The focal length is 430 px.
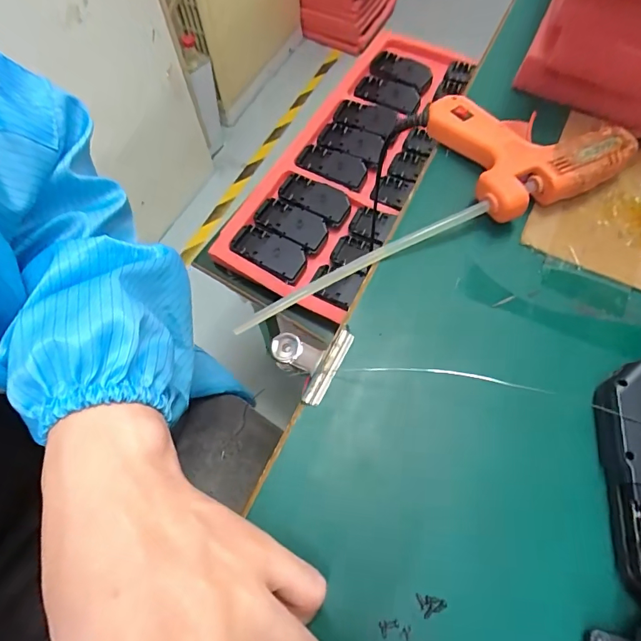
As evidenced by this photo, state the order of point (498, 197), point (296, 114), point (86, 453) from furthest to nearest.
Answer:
point (296, 114), point (498, 197), point (86, 453)

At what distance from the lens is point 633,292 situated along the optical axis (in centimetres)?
27.6

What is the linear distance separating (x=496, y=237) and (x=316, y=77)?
1.54m

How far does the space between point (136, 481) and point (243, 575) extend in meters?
0.06

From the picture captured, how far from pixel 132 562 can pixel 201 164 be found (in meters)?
1.20

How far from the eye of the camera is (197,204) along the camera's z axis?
142.2cm

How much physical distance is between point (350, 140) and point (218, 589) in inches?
26.32

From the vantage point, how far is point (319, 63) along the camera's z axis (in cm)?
163.5

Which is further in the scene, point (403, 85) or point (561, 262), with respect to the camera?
point (403, 85)

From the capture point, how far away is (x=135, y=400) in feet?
0.72

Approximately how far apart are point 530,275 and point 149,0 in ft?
3.18

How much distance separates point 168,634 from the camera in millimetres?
157

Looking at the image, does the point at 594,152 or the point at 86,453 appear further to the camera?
the point at 594,152

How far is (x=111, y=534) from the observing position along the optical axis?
0.575ft

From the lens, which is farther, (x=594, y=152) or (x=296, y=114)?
(x=296, y=114)

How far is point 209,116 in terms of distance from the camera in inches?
49.70

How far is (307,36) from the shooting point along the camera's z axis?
1.55 metres

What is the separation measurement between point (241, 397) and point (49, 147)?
28.5cm

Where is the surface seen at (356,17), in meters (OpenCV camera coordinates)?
(0.134, -1.127, 1.594)

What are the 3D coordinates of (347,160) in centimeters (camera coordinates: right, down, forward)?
(4.3, -25.9, 69.6)

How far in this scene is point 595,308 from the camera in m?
0.27

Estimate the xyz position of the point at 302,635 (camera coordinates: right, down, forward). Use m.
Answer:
(-0.007, 0.128, 0.174)

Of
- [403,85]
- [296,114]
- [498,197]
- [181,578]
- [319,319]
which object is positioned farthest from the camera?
[296,114]
